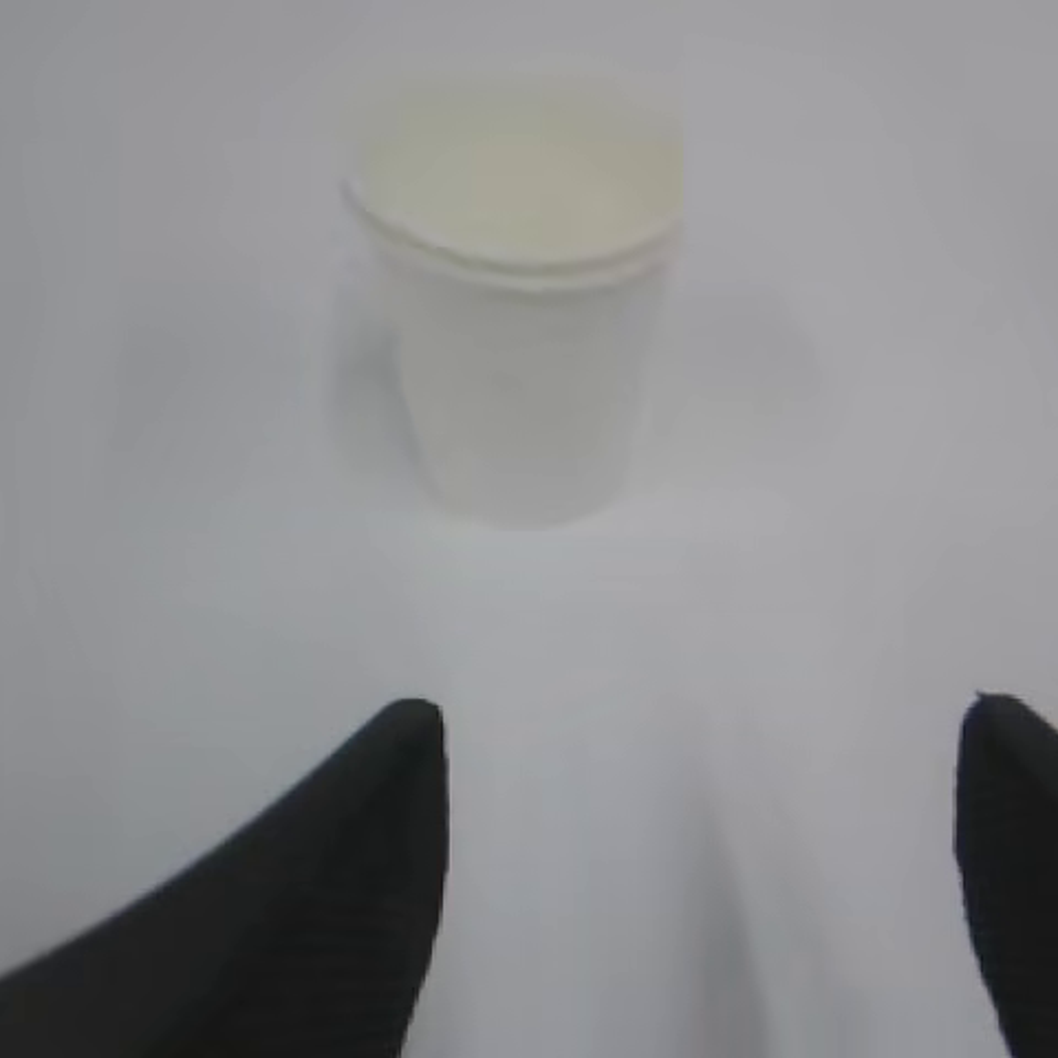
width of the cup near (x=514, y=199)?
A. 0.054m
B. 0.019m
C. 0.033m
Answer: A
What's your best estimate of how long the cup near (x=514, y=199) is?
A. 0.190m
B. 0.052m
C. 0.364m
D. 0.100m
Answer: D
